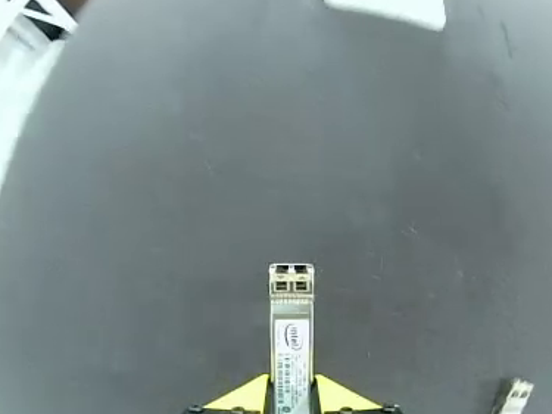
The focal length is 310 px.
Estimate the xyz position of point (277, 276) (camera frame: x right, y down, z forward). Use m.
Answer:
(0.000, 0.025, 0.109)

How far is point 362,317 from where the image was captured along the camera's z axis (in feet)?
0.397

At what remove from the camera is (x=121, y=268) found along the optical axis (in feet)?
0.461

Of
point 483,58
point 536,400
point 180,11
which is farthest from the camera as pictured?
point 180,11

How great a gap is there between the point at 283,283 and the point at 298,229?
3.3 centimetres

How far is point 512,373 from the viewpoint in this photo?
10.2cm

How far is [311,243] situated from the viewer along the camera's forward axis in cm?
13.2

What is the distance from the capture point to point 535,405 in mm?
94

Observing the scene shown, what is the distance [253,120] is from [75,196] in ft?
0.366

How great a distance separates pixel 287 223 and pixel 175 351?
0.079 m

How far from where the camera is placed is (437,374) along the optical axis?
109mm

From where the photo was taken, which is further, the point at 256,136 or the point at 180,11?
the point at 180,11

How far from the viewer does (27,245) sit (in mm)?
155

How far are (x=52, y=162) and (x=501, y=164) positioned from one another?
0.266m

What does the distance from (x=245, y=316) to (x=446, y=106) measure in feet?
0.479

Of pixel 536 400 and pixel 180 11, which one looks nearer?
pixel 536 400

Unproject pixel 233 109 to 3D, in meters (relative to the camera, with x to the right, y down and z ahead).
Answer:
(-0.022, -0.051, 0.154)

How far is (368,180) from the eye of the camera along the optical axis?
136mm

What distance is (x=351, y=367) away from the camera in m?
0.116

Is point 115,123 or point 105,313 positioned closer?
point 105,313

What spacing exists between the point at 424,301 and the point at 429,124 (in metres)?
0.087

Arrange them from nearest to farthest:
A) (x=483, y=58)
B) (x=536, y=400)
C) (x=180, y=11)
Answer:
(x=536, y=400) < (x=483, y=58) < (x=180, y=11)

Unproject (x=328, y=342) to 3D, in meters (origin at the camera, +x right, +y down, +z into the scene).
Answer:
(0.022, 0.057, 0.120)
